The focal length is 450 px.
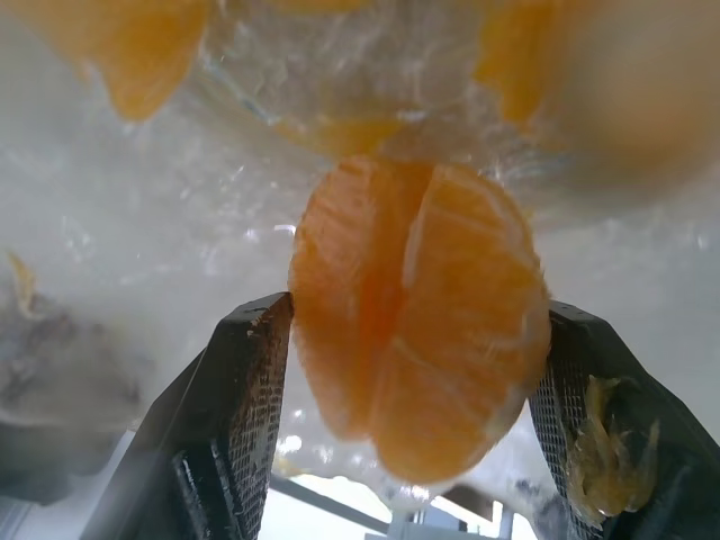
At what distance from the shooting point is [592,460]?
0.218ft

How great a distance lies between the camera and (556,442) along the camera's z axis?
0.078 meters

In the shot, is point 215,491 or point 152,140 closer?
point 215,491

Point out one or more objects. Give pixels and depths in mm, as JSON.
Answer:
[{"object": "orange segments", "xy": [422, 315], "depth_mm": 78}]

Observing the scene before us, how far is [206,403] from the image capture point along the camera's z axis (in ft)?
0.210

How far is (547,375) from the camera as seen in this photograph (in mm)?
82

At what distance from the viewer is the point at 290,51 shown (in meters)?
0.079

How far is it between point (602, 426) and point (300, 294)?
60 mm

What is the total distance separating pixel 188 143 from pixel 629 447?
9.8 centimetres

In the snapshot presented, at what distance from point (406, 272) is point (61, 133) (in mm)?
87

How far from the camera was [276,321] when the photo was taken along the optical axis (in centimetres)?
8.9

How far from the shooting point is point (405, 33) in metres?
0.074

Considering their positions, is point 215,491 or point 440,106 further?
point 440,106

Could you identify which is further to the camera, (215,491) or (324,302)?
(324,302)

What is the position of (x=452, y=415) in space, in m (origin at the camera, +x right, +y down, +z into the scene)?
(0.017, 0.026, 0.080)

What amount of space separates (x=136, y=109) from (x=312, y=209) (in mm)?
39

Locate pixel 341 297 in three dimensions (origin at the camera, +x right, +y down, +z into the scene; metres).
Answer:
(-0.004, 0.005, 0.087)

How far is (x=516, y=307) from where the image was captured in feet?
0.249
